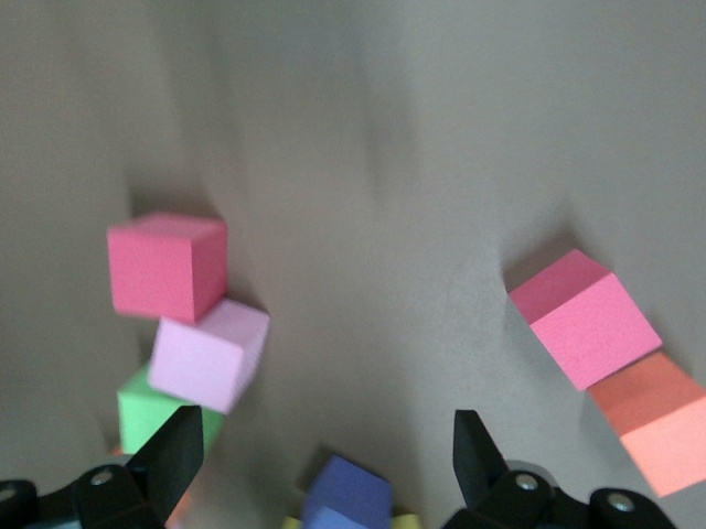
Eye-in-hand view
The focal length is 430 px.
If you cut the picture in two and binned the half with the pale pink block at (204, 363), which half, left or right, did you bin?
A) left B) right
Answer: A)
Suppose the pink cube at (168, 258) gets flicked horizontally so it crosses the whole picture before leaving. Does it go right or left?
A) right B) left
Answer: A)
